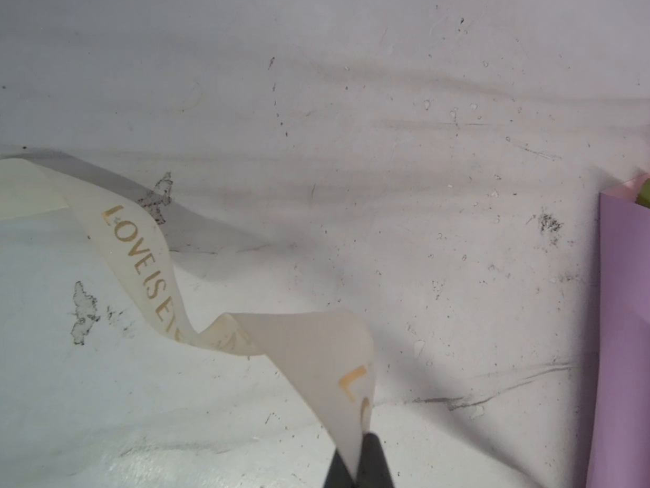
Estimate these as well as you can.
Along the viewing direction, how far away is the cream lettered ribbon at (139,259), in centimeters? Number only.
18.9

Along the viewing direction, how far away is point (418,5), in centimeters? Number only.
22.7

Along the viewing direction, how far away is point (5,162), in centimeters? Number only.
18.7

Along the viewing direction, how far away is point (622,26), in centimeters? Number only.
25.2

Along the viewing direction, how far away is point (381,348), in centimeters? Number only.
20.7

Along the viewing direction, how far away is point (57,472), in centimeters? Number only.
18.0

